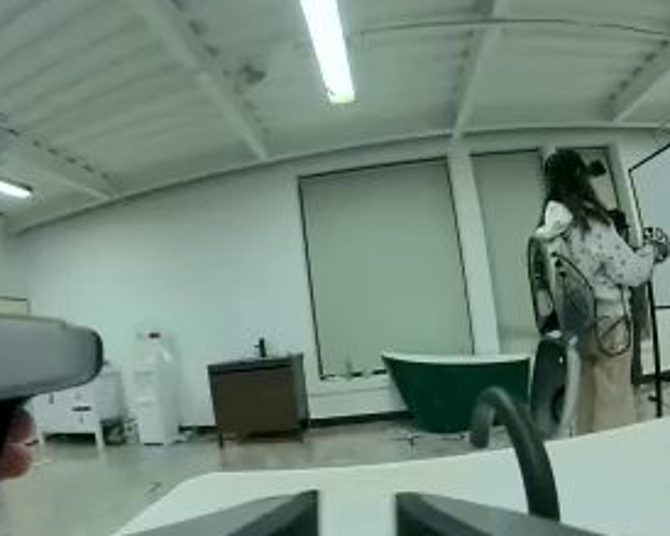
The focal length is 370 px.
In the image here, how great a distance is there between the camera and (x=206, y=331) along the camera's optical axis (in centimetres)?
598.0

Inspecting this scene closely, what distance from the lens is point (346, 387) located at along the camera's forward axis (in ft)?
18.949

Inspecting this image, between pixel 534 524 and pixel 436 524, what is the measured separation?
24 millimetres

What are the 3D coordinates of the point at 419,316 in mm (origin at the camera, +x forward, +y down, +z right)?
(5819, 781, 1361)

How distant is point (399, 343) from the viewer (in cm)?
579.6

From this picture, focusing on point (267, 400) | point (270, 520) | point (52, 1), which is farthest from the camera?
point (267, 400)

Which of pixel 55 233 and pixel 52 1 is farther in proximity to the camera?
pixel 55 233

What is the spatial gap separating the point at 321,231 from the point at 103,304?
420.2cm

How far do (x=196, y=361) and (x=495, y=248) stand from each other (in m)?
5.323

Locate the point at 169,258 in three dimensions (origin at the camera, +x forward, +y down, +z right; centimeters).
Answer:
(616.2, -19.7, -287.7)

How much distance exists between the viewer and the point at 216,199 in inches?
245.94

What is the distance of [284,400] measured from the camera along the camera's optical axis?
5365 mm

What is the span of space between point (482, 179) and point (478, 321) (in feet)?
7.802

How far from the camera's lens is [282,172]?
245.44 inches

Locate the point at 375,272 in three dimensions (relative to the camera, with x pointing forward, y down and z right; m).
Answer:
(5.960, 0.075, 0.654)

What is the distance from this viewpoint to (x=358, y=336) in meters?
5.870

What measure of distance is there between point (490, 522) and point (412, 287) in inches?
233.84

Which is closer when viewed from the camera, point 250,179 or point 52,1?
point 52,1

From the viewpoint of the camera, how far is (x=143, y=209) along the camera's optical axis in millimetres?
6313

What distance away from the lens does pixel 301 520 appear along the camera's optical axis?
90 millimetres

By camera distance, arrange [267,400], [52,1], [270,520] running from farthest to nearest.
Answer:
[267,400] → [52,1] → [270,520]

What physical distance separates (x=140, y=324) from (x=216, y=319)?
4.758ft
